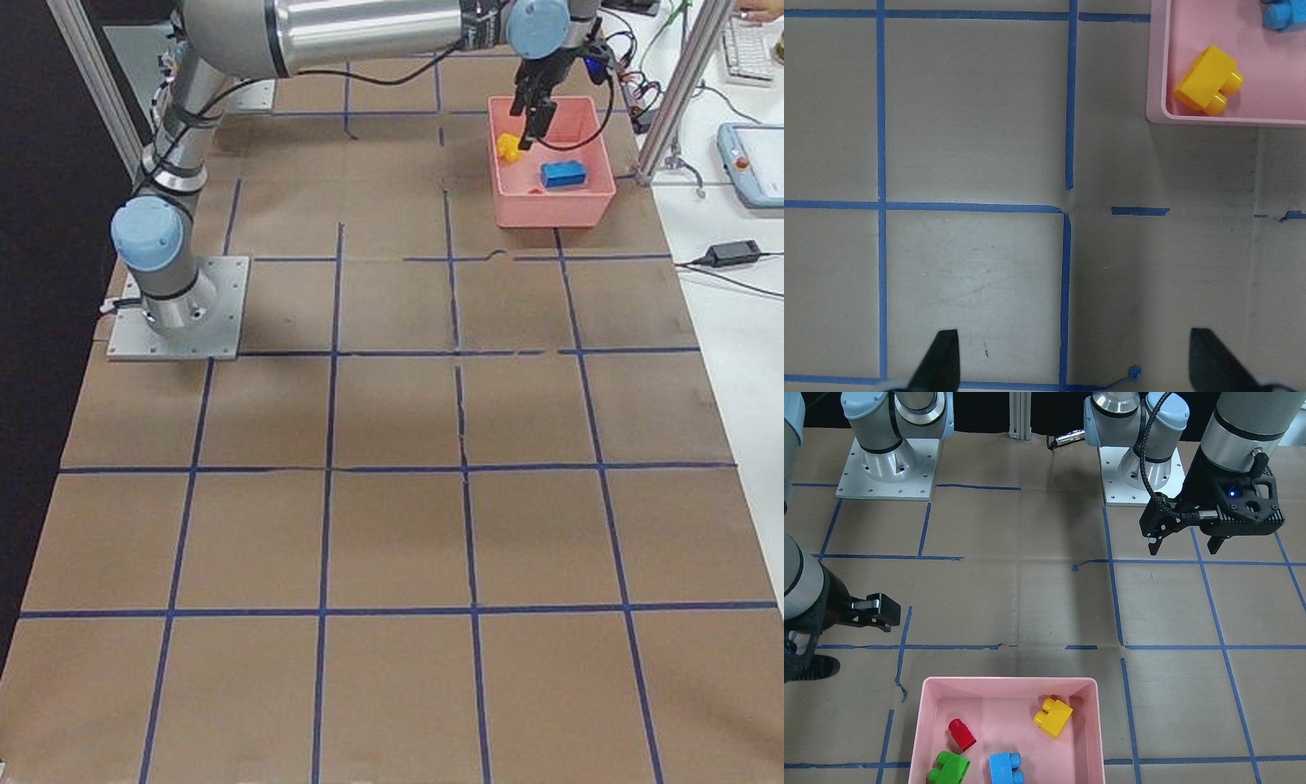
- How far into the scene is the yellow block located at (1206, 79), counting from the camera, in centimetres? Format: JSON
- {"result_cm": 43.6}
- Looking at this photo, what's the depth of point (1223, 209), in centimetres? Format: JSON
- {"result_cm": 48.2}
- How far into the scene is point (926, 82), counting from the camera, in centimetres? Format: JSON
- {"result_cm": 47.3}
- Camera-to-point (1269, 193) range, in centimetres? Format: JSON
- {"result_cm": 48.0}
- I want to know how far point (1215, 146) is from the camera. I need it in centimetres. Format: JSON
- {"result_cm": 47.6}
